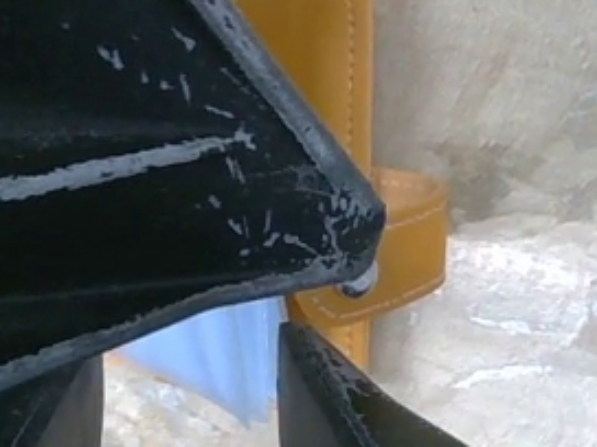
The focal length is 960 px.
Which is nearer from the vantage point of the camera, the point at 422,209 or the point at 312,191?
the point at 312,191

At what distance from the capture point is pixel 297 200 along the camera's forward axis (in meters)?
0.122

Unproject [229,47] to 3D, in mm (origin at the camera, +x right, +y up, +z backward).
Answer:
(-8, 20, -105)

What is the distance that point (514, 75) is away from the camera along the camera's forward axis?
0.213m

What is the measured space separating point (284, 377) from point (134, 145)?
0.039m

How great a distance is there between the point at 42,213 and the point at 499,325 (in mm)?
150

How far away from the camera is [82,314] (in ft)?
0.357

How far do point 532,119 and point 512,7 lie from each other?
25mm

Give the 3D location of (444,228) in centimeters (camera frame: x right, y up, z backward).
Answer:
(3.0, -0.1, -20.7)

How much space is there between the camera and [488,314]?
0.751 feet

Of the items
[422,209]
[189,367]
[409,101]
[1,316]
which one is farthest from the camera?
[189,367]

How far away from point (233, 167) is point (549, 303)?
12.9 cm

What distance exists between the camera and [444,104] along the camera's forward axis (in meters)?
0.218

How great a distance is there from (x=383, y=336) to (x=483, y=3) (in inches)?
3.26

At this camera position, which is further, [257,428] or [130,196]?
[257,428]

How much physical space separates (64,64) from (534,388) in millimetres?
165

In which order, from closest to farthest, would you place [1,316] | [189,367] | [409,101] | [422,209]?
[1,316]
[422,209]
[409,101]
[189,367]

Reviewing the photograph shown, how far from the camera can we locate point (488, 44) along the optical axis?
212 millimetres

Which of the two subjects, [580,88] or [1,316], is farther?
[580,88]

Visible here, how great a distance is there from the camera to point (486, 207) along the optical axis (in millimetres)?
222

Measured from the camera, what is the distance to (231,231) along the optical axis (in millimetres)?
118

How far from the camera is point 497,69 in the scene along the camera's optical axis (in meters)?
0.213

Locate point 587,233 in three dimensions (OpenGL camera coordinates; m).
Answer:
(0.063, -0.002, -0.217)
